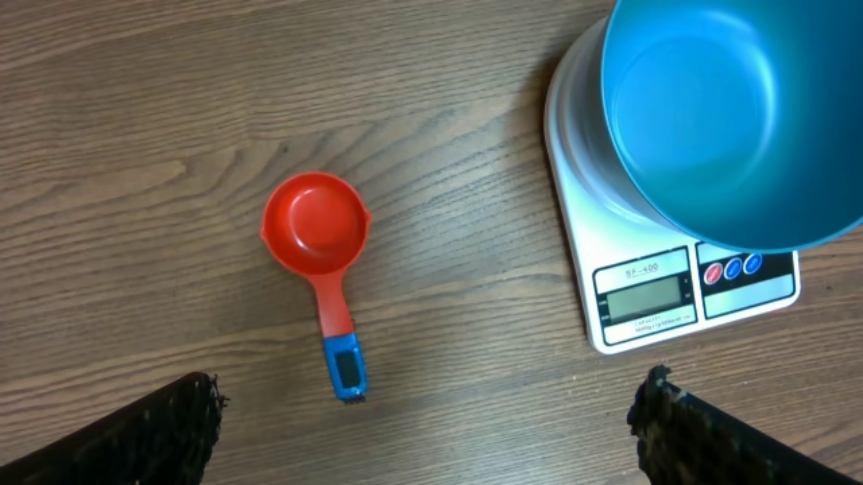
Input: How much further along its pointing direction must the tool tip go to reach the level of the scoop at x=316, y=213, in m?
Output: Something like 0.198 m.
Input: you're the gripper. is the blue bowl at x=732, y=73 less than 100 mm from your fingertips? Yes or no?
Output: No
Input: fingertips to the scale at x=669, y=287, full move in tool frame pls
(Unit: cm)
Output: The fingertips will meet the scale at x=669, y=287 after a gripper-frame move of 15.9 cm to the right, 8.3 cm down and 18.0 cm forward.
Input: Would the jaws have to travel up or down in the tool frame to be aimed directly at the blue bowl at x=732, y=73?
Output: For pointing at the blue bowl at x=732, y=73, the required vertical shift in the gripper frame is up.
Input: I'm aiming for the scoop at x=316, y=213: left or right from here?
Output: Going by the photo, left.
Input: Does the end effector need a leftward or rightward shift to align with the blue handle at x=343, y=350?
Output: Pretty sure it's left.
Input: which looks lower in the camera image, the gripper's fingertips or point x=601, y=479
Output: Point x=601, y=479 is lower in the camera image.
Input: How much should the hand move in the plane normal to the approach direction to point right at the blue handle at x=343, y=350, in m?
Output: It's 0.058 m to the left and 0.115 m down in the gripper's frame.
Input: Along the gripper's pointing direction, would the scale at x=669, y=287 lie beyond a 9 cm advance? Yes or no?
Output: Yes
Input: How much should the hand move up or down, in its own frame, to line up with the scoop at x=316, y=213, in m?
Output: The gripper's vertical error to the scoop at x=316, y=213, expressed in its own frame, is 0.037 m down.
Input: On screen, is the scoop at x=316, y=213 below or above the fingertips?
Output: In the image, the scoop at x=316, y=213 is above the fingertips.
